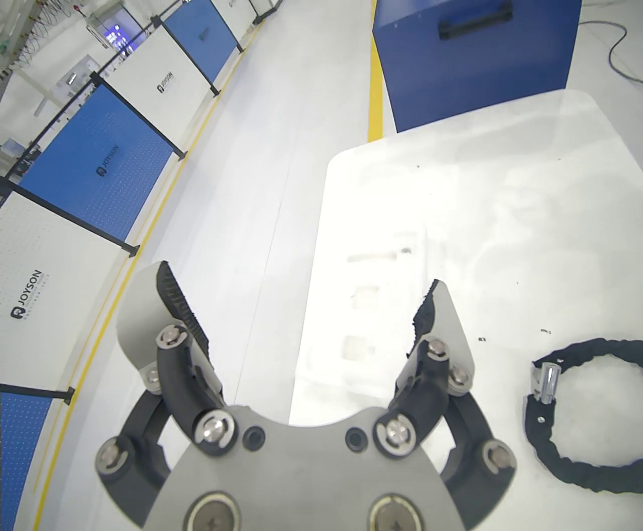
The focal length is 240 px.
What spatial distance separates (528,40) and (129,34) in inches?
199.75

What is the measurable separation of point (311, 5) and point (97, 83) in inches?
142.93

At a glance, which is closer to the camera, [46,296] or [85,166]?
[46,296]

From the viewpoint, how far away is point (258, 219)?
1751 millimetres

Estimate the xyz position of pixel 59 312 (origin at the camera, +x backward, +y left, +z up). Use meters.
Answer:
(-2.027, 2.247, -0.377)

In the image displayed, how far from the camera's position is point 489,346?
34.2 centimetres

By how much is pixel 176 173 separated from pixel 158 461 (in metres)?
3.61

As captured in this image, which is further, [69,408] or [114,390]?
[69,408]

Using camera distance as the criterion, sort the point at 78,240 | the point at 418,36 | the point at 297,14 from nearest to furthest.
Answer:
the point at 418,36, the point at 78,240, the point at 297,14

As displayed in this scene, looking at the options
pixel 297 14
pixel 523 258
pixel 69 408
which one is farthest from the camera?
pixel 297 14

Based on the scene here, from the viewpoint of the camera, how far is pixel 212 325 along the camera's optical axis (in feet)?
4.96

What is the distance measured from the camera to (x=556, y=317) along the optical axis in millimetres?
316

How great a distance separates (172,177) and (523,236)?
3508 mm

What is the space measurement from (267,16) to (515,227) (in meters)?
6.86

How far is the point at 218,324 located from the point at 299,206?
91.8 centimetres

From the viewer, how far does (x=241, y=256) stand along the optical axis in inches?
65.67

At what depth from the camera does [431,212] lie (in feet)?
1.58

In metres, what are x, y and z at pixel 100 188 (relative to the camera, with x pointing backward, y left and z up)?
(-2.326, 2.099, 0.824)

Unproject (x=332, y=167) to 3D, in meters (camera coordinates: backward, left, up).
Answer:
(-0.685, -0.070, 0.293)

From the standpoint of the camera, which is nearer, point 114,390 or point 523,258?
point 523,258

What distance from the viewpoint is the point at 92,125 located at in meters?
2.26

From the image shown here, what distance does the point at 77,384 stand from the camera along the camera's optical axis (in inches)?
77.65

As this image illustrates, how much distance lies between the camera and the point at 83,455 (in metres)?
1.54
